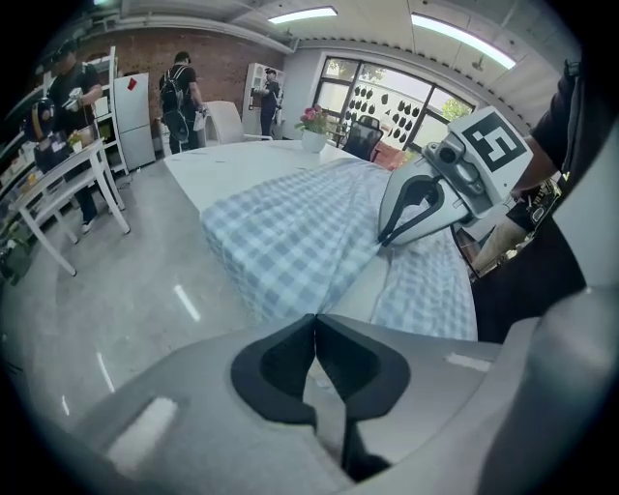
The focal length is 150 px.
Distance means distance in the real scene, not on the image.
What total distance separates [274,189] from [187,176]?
0.164m

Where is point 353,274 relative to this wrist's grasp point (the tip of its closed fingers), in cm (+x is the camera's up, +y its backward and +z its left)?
(2.1, -3.2, -3.3)

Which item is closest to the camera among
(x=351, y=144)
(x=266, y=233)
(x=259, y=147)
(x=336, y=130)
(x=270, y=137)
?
(x=266, y=233)

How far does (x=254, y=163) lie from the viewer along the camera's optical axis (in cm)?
28.5

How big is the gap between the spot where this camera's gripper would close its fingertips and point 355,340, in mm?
44

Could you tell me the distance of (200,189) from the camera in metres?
0.181

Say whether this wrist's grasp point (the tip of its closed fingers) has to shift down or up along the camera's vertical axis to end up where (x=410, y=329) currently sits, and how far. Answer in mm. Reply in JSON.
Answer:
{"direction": "down", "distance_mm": 41}

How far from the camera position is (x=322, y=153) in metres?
0.495

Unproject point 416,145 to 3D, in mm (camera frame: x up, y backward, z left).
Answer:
(2111, -2438, -2260)

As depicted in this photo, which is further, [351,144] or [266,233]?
[351,144]

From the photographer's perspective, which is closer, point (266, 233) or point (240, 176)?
point (266, 233)

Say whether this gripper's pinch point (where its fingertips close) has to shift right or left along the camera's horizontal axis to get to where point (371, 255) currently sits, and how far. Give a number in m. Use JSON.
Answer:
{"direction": "right", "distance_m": 0.063}

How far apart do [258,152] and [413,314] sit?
46.5cm

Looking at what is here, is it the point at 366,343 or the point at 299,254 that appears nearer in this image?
the point at 366,343

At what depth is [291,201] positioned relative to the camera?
0.205 meters

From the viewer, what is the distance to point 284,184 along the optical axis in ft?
0.779

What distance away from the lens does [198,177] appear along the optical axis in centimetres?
20.1

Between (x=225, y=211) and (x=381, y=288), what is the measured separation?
0.197 meters

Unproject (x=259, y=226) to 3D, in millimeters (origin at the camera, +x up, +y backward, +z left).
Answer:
(17, -155, 58)

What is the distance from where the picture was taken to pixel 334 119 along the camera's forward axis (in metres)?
3.042

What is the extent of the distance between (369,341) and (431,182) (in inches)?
6.92

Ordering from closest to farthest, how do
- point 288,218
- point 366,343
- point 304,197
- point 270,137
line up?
point 366,343, point 288,218, point 304,197, point 270,137

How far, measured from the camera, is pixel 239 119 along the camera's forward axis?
1022 mm

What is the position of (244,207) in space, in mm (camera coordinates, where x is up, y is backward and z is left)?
(43, -170, 85)

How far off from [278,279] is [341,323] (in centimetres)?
5.9

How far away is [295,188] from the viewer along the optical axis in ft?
0.775

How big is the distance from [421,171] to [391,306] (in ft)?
0.504
